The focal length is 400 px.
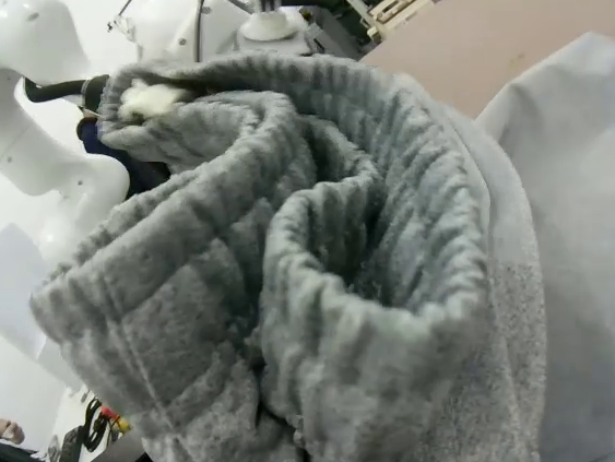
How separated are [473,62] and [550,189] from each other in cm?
23.3

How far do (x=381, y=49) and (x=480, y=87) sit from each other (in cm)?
31.0

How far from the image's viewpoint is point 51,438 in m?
0.995

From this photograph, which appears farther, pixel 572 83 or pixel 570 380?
pixel 572 83

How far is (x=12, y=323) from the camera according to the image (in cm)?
66.0

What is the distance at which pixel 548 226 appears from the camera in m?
0.232

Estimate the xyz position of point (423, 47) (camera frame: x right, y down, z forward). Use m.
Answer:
(0.170, -0.270, 0.521)

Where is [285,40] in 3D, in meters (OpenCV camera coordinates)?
(-0.015, -0.125, 0.238)

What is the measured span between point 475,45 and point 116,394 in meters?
0.508

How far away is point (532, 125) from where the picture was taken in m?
0.291

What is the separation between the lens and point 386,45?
0.627 m

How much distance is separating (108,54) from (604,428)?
2.938 m

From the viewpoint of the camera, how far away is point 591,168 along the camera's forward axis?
0.743 feet

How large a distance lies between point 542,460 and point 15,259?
3.797 ft

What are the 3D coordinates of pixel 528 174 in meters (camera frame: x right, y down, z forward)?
(0.170, -0.044, 0.269)

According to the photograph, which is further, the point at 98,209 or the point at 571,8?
the point at 98,209

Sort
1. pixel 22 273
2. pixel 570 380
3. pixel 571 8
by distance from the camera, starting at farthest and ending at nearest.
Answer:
pixel 22 273 → pixel 571 8 → pixel 570 380

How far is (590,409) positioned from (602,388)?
0.041ft

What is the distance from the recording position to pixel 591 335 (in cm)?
17.3

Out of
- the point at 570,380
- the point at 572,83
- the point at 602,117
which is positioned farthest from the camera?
the point at 572,83

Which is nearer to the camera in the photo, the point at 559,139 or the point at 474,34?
the point at 559,139

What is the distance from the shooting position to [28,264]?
90.6 cm

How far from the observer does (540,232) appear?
23.7cm
